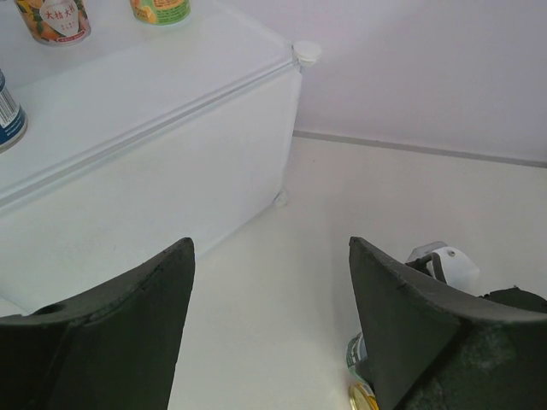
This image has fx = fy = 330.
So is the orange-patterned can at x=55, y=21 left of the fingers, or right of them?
The orange-patterned can at x=55, y=21? left.
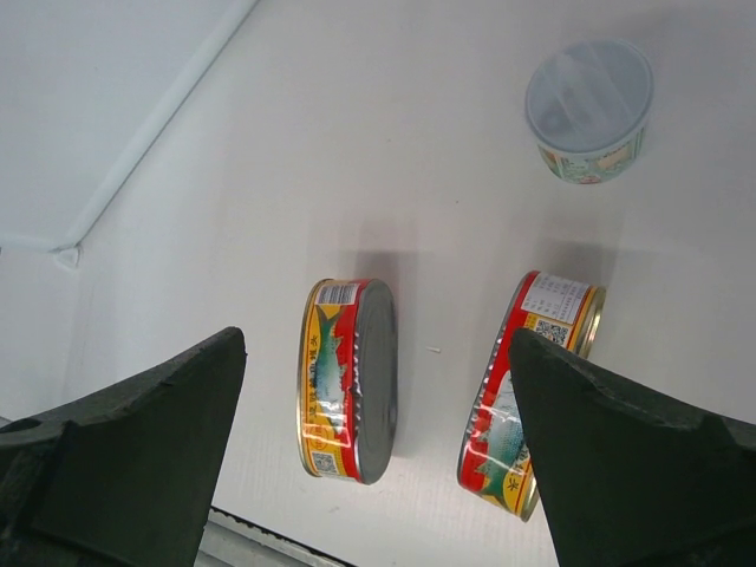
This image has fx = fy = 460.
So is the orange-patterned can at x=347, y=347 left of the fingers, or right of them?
The orange-patterned can at x=347, y=347? left.
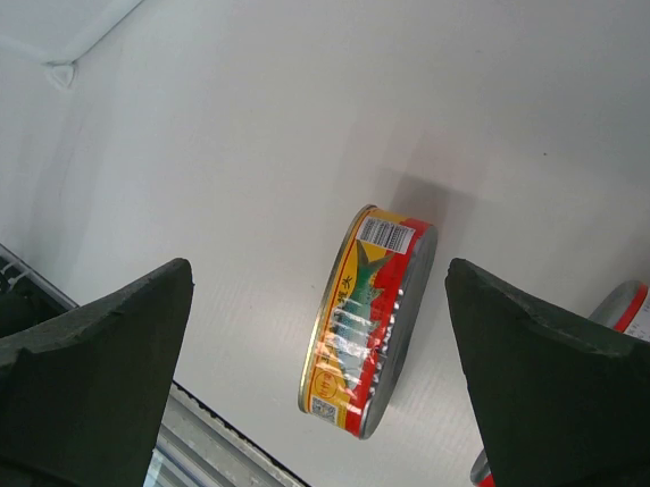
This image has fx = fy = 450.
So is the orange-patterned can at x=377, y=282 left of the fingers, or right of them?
The orange-patterned can? right.
